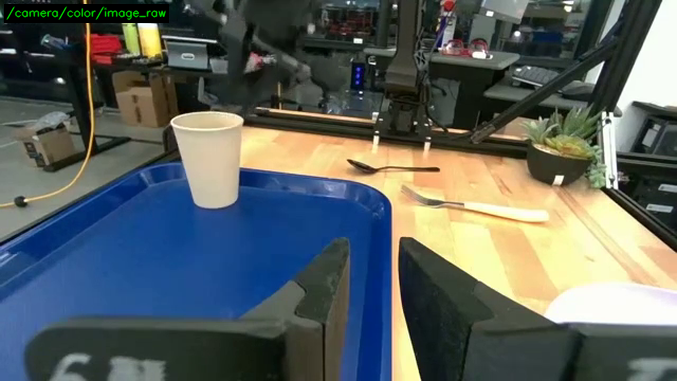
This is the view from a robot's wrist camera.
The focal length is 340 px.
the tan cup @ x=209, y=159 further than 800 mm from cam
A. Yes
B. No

B

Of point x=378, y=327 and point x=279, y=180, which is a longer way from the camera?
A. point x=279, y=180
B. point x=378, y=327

A

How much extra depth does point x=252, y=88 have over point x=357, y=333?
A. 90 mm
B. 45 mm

A

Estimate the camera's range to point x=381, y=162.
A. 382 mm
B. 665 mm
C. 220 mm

B

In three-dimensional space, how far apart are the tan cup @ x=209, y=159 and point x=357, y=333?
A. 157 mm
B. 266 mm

B

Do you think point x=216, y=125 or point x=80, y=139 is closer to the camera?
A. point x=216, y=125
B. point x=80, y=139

A

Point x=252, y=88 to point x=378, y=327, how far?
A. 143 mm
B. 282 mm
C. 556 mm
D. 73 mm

B

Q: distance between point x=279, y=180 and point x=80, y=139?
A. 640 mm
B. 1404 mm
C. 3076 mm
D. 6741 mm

C

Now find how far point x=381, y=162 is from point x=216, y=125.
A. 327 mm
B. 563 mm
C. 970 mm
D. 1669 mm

A

